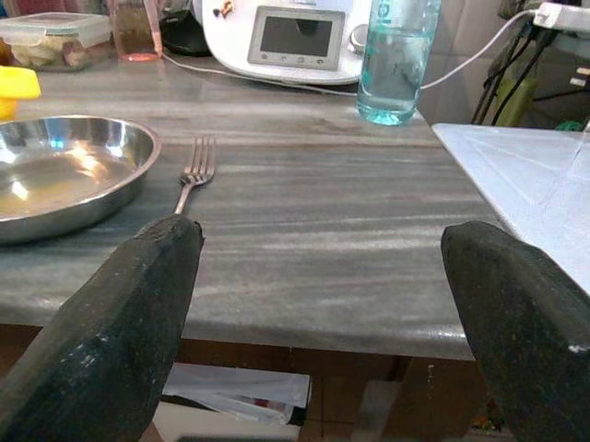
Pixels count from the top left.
In terms of depth, which comes first from the camera: the surface at (88, 368) or the surface at (576, 25)? Answer in a sentence.
Answer: It's the surface at (88, 368).
Of the surface at (194, 210) and the surface at (545, 424), which has the smaller depth? Answer in a sentence.
Answer: The closer one is the surface at (545, 424).
What's the depth to the surface at (395, 390)? Answer in a sentence.
Answer: The surface at (395, 390) sits about 234 millimeters away.
What's the straight distance from the surface at (545, 424) over to the surface at (194, 210)? Tell me briefly.
Answer: Somewhere around 222 millimeters.
